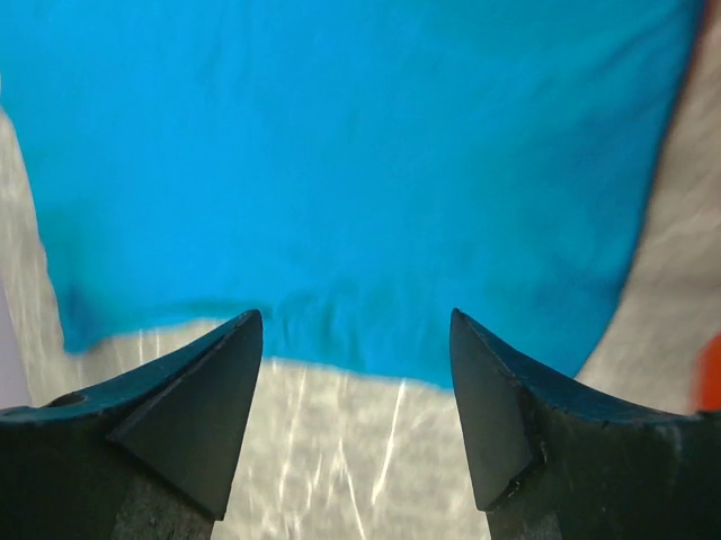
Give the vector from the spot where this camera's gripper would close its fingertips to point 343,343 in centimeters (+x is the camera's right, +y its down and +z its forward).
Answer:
(-1.1, 3.0, 13.2)

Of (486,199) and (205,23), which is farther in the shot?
(205,23)

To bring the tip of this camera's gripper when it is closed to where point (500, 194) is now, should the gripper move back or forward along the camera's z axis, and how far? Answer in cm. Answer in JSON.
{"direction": "forward", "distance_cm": 7.4}

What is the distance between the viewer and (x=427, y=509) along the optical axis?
28.5 centimetres

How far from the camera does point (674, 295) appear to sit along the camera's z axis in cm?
19.2

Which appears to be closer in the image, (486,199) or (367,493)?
(486,199)

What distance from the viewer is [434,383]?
262mm

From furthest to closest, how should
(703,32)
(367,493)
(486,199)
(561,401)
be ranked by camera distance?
1. (367,493)
2. (486,199)
3. (703,32)
4. (561,401)

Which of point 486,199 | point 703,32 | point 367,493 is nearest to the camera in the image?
point 703,32

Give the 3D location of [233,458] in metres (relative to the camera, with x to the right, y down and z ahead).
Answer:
(-0.037, 0.052, 0.121)

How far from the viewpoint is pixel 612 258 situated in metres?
0.200

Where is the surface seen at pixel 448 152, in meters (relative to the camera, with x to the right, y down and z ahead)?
(0.042, -0.061, 0.234)

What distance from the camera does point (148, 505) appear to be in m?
0.075

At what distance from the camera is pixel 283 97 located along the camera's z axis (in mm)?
289

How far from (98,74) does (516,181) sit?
39.2 cm

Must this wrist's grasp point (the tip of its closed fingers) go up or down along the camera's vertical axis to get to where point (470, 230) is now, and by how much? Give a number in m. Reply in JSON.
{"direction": "up", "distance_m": 0.038}

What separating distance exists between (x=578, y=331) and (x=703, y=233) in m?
0.067

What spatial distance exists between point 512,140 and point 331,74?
0.118m

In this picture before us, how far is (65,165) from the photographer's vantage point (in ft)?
1.523

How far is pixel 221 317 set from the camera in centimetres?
36.4

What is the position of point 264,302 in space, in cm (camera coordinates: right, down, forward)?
(-7.9, 2.6, 33.1)

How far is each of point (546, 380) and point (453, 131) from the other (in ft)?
0.564

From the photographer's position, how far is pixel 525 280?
22.3 cm

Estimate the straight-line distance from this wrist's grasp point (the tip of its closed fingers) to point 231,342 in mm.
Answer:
45

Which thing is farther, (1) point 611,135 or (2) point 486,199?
(2) point 486,199

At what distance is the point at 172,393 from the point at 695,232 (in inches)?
8.04

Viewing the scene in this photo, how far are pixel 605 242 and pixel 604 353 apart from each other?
0.178 ft
